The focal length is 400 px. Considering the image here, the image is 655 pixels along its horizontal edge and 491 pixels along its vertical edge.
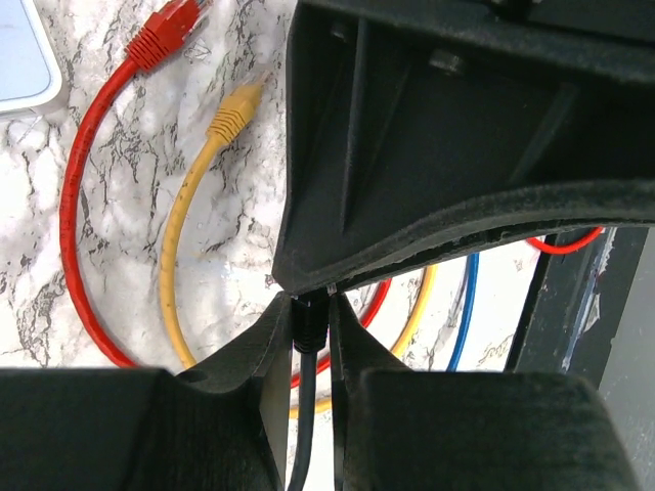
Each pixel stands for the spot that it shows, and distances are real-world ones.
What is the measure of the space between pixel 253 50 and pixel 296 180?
114 millimetres

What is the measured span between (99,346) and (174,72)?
0.417ft

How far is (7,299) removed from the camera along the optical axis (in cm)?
16.4

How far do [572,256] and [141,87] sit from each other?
33.2cm

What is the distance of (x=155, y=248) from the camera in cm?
18.7

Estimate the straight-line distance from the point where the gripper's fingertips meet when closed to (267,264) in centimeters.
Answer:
7.0

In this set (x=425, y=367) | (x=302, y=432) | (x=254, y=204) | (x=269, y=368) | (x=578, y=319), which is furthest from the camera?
(x=578, y=319)

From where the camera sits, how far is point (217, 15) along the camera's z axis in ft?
0.600

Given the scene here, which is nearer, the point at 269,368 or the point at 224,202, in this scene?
the point at 269,368

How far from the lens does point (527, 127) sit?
6.6cm

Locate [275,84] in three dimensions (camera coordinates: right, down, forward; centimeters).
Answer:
(-2.8, -8.3, 20.0)

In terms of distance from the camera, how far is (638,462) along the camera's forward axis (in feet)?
1.450

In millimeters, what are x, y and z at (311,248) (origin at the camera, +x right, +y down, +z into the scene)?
(-5, -1, 113)

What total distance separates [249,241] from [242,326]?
0.149 ft

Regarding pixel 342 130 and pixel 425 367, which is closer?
pixel 342 130

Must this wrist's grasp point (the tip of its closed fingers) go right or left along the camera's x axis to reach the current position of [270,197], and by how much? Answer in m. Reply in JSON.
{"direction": "left", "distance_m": 0.024}

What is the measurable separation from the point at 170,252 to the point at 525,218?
148mm

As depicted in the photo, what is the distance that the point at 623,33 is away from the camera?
0.153 feet

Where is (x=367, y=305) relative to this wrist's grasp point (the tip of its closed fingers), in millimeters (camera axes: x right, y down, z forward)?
(29, 15, 97)

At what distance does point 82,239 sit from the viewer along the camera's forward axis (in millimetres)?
173

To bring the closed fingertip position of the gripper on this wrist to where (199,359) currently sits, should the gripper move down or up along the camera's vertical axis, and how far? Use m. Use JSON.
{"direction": "down", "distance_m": 0.037}

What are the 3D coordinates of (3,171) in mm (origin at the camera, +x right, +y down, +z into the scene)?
(-130, -31, 157)

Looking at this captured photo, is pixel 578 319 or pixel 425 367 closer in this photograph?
pixel 425 367

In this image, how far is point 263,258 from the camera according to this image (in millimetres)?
211

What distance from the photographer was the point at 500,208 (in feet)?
0.209

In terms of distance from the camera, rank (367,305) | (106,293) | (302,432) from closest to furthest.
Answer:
(302,432) < (106,293) < (367,305)

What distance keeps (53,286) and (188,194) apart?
2.78 inches
